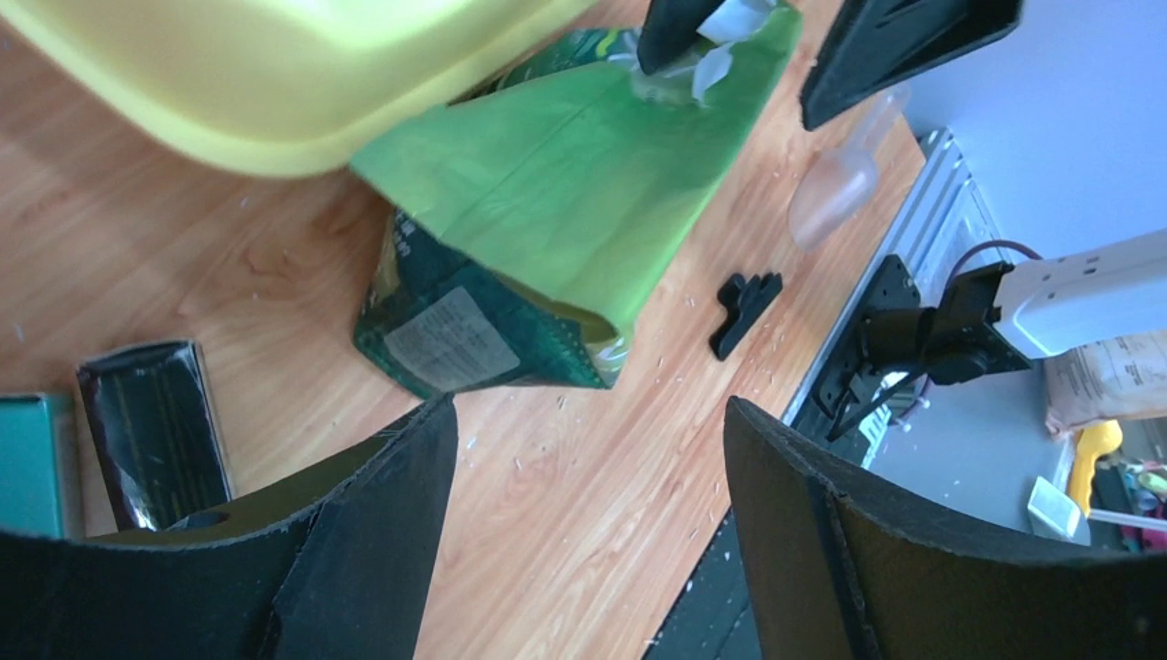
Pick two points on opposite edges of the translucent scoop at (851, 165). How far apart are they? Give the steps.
Actual span ~ 5.6 cm
Edge pixels: (834, 148), (875, 189)
Span in the image = sqrt((875 - 834)**2 + (189 - 148)**2) = 58 px
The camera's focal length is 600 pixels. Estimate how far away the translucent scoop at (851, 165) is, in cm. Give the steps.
Distance = focal length * actual span / span in the image = 600 * 5.6 / 58 = 57.9 cm
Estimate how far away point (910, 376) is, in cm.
55.7
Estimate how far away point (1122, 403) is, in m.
0.747
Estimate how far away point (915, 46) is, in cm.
20.1
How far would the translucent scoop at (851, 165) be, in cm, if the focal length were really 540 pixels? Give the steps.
Distance = focal length * actual span / span in the image = 540 * 5.6 / 58 = 52.1 cm
